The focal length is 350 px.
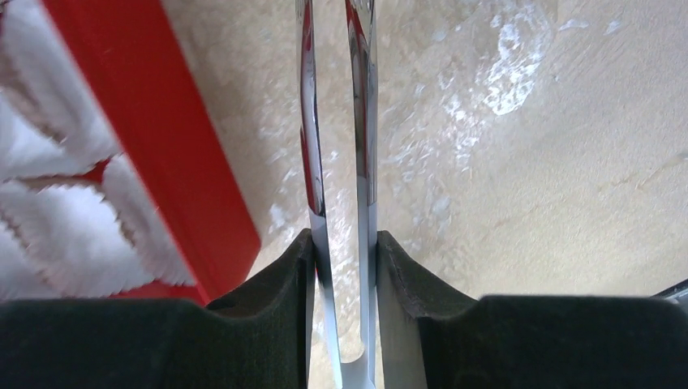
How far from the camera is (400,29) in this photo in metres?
0.162

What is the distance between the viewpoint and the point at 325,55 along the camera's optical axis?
17.0cm

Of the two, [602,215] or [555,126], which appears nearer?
[555,126]

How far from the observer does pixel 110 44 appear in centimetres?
12.8

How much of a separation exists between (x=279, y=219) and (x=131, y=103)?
10.3 centimetres

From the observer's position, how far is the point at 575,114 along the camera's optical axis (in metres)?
0.174

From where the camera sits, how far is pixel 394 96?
0.176m

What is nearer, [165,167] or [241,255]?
[165,167]

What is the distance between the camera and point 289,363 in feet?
0.238

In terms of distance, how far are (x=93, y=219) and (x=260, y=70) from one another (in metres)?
0.137

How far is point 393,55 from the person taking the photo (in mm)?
167

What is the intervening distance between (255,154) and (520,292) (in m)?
0.188

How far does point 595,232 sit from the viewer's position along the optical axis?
205 mm

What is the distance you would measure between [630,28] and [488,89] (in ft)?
0.209

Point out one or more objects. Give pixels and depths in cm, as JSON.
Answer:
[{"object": "red box", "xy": [162, 147], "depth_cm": 14.7}]

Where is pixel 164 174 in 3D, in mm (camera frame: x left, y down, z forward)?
(77, -11, 145)

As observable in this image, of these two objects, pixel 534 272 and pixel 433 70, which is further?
pixel 534 272

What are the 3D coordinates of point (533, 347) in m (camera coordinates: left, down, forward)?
(-0.017, 0.013, 0.032)
